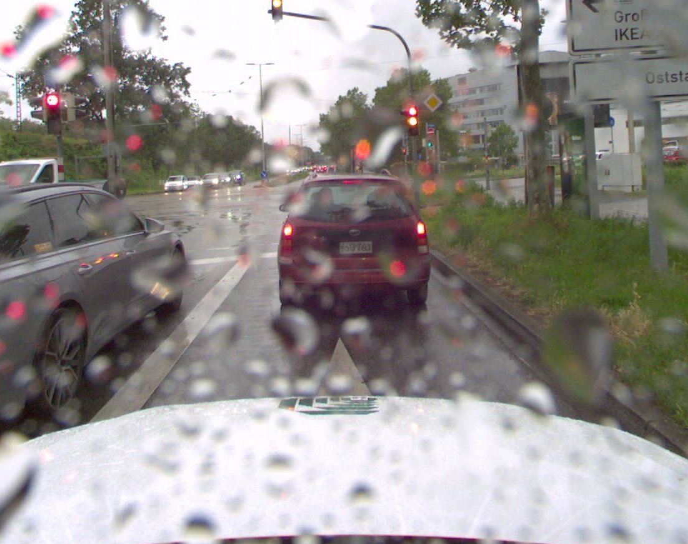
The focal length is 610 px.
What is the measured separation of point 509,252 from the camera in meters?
8.73

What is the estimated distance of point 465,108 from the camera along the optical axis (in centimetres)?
712

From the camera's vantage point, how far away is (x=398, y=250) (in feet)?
20.5

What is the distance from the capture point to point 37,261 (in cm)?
360

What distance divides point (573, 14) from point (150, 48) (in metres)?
66.6

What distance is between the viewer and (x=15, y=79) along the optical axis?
60170 mm

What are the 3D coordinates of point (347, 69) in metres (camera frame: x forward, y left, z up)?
(16.07, -0.08, 5.50)

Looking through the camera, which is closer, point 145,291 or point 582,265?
point 145,291

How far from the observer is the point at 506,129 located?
711 cm

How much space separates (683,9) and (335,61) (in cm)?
1104

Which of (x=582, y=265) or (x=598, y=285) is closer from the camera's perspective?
(x=598, y=285)

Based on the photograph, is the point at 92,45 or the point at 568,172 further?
the point at 92,45

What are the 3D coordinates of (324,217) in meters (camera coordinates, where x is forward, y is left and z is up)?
(6.21, 0.21, 0.56)

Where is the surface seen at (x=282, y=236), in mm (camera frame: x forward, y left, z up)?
(6245, 641, 381)

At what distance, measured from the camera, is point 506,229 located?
427 inches

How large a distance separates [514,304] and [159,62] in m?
62.3

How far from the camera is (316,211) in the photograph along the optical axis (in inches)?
247

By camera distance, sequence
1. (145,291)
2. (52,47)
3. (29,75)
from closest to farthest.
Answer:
(145,291) → (52,47) → (29,75)

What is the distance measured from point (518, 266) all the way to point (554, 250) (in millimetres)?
972

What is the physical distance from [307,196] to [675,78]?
4259mm

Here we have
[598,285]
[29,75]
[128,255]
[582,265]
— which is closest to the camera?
[128,255]

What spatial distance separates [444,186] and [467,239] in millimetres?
12848

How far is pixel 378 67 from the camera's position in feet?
53.1
